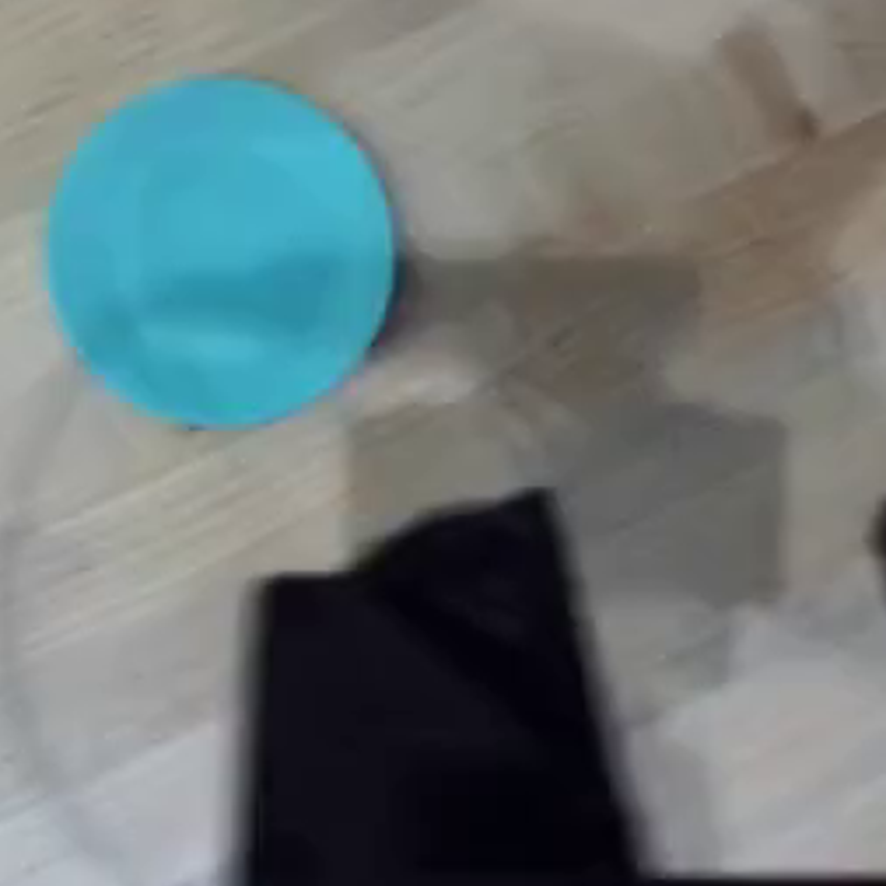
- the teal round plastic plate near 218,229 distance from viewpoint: 423mm
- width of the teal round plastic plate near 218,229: 114mm
